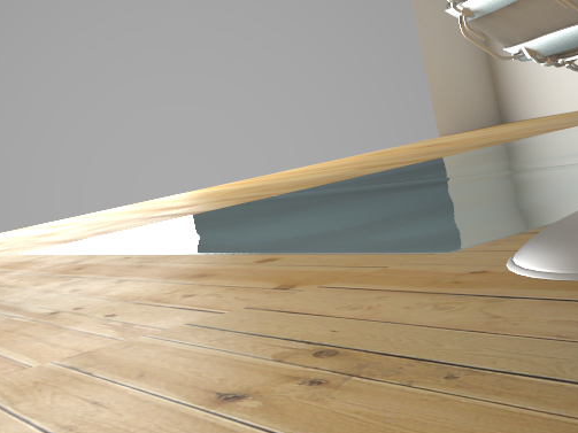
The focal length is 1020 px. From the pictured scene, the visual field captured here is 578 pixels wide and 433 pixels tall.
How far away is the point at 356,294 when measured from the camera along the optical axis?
139 centimetres

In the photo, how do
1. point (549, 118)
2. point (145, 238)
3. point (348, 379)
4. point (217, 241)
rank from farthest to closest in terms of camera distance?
1. point (549, 118)
2. point (145, 238)
3. point (217, 241)
4. point (348, 379)

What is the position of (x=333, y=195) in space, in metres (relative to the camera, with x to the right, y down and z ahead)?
(0.15, -0.07, 3.52)

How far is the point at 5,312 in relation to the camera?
76.8 inches

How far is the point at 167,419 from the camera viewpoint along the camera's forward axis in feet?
2.99

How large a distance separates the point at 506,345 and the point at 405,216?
137 centimetres

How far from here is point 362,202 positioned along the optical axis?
297 cm

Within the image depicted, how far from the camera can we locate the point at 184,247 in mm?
2631

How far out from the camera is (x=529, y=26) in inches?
53.7

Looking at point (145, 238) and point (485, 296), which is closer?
point (485, 296)

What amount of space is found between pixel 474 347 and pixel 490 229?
863 millimetres

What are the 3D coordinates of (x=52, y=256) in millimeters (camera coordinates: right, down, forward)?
(-766, 132, 3254)

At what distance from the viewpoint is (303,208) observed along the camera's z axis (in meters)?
3.20

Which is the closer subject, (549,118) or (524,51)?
(524,51)

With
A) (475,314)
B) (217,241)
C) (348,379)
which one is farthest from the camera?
(217,241)

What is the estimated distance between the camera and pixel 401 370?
36.9 inches

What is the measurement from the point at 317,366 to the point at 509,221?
3.11 ft

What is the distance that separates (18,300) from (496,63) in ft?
22.0

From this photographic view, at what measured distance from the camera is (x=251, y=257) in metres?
2.09

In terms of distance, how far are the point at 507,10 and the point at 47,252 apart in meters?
2.48

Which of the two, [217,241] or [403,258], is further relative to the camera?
[217,241]

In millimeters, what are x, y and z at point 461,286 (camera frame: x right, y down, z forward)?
(212, 86, 1305)

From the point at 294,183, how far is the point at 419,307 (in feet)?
12.7
